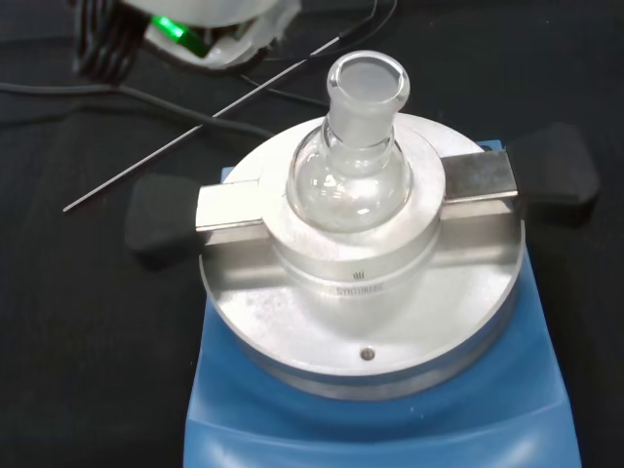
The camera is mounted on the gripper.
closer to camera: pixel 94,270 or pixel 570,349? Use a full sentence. Checking pixel 94,270 against pixel 570,349, the one with less depth is pixel 570,349.
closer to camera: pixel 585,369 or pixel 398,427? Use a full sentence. Checking pixel 585,369 against pixel 398,427, the one with less depth is pixel 398,427.
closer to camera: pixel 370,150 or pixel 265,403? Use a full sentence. Checking pixel 370,150 against pixel 265,403, the one with less depth is pixel 370,150.
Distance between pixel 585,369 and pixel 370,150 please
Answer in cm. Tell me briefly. Straight-line distance, pixel 585,369 to pixel 370,150: 17.9 cm.
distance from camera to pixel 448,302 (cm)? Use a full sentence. The range from the camera to pixel 448,302 is 25.4 cm.
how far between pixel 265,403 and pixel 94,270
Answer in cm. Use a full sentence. Going straight from pixel 265,403 to pixel 94,270 covers 16.7 cm.
